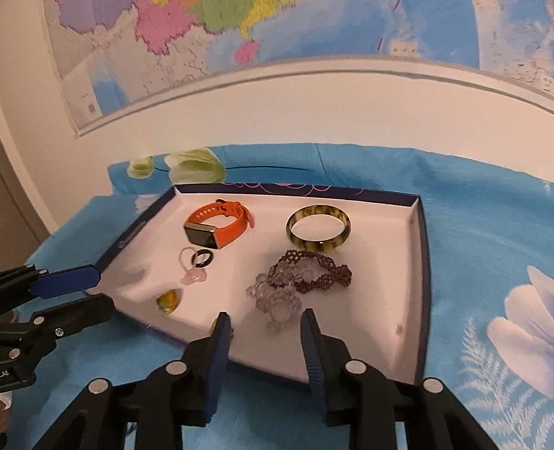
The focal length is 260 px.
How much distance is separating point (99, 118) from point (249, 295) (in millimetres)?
516

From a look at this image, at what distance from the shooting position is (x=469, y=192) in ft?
0.804

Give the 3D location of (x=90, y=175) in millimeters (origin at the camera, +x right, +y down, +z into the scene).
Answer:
(-501, -150, 576)

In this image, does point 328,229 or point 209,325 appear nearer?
point 209,325

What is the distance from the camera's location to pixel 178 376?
66 millimetres

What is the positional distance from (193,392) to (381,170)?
11.41 inches

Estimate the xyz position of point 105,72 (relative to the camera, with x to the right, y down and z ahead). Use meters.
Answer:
(-0.312, -0.300, 0.355)

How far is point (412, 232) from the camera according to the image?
0.729 ft

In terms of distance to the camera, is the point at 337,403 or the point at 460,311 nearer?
the point at 337,403

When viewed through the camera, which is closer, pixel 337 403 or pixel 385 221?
pixel 337 403

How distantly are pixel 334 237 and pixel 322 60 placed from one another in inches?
8.00

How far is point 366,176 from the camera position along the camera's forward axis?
29.3 cm

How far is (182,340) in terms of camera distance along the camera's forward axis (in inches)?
5.95

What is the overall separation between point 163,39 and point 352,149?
315 mm

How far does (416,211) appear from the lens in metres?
0.223

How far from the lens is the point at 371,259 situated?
0.689ft

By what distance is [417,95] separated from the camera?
0.780 ft
